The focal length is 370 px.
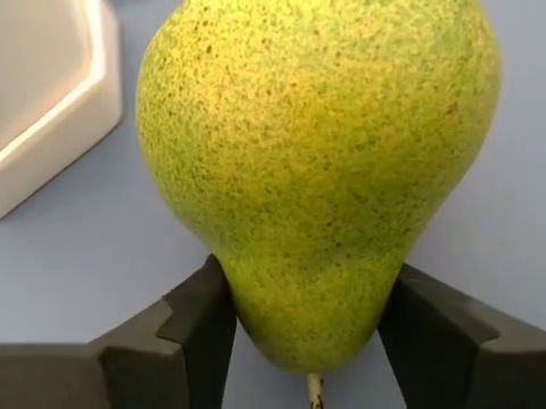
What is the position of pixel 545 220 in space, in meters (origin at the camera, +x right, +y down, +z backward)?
(0.087, 0.005, -0.117)

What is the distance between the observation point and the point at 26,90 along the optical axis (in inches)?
4.75

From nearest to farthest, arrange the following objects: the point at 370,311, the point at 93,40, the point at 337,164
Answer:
the point at 337,164 < the point at 370,311 < the point at 93,40

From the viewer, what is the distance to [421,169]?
0.210 feet

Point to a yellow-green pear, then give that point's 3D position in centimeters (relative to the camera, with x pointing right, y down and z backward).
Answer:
(321,170), at (0.8, -0.6, -6.2)

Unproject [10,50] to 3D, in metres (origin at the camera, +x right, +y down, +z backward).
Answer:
(-0.080, -0.047, -0.110)

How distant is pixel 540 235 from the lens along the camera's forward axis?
116mm

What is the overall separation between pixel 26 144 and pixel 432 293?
14.0 cm

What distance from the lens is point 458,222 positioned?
123 mm

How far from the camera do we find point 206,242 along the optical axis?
8.1 cm

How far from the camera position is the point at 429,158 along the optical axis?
63 millimetres

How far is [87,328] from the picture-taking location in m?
0.121

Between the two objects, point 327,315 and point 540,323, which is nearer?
point 327,315

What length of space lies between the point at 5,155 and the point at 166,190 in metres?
0.094

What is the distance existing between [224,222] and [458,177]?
0.046 metres

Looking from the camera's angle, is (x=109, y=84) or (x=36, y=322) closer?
(x=36, y=322)

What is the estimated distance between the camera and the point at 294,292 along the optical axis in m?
0.078

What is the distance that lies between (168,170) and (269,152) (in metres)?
0.021
